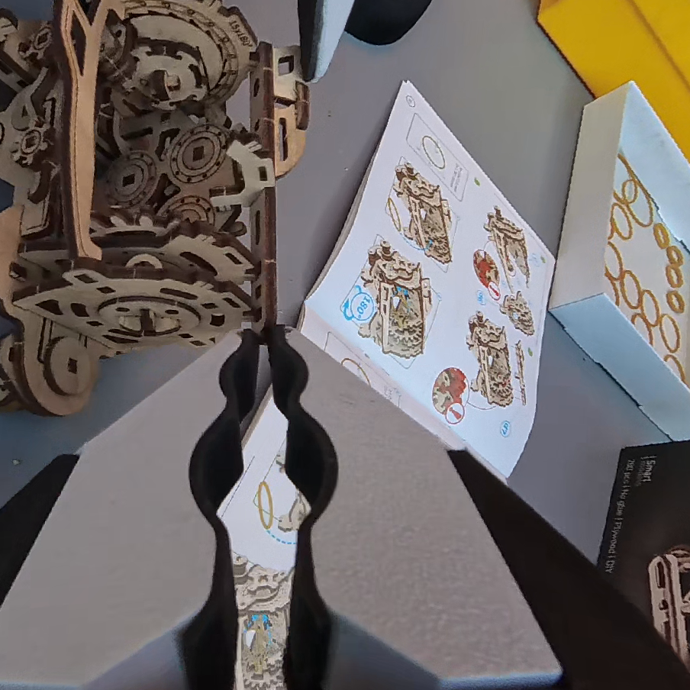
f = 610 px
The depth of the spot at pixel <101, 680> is 5.9 cm.
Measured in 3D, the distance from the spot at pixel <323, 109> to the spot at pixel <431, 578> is 24.8 cm.
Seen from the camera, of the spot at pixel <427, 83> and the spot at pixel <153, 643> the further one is the spot at pixel <427, 83>.
